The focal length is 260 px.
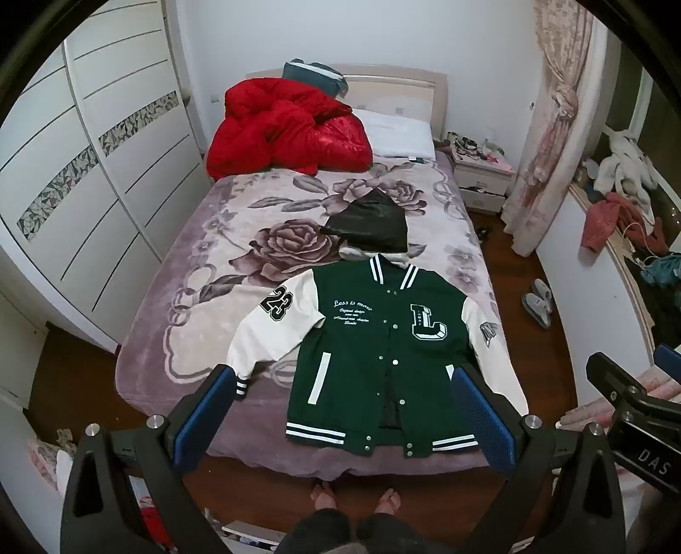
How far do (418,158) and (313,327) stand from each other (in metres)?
1.210

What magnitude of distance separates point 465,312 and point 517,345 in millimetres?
734

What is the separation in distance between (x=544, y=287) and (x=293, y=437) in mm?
1620

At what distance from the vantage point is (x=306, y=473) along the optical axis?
571mm

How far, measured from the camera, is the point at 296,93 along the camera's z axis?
3.918ft

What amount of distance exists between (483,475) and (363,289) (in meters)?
0.986

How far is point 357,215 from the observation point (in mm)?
897

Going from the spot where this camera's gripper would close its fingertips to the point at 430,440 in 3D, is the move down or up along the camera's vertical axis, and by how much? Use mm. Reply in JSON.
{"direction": "down", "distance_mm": 346}

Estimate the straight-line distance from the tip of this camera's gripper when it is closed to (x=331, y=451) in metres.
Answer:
0.580

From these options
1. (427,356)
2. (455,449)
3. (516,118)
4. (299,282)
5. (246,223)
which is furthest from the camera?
(516,118)

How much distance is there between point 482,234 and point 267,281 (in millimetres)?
1476

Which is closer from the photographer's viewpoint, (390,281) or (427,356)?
(427,356)

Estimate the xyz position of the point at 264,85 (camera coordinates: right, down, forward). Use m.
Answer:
(-0.472, -1.219, 1.181)

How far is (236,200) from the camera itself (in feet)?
3.993

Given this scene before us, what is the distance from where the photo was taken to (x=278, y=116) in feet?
3.770

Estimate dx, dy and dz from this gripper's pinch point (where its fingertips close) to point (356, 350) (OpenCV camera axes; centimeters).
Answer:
(4.0, 14.2, 60.1)

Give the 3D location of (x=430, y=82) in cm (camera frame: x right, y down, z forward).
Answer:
(57.8, -135.5, 125.6)

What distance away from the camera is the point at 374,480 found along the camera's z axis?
2.791 feet

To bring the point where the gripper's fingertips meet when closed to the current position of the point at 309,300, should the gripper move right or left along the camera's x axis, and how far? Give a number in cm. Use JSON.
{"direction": "left", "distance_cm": 10.4}

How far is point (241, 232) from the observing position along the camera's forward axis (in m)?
1.073

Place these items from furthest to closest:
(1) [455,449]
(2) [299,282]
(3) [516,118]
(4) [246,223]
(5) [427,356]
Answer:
(3) [516,118]
(4) [246,223]
(2) [299,282]
(5) [427,356]
(1) [455,449]

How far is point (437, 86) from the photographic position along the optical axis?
1273 millimetres

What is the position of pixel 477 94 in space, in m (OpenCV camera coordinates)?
(0.941, -1.354, 1.275)

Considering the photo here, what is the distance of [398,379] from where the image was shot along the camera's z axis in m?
0.665

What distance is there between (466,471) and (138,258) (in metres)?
2.154

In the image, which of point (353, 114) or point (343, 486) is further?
point (353, 114)
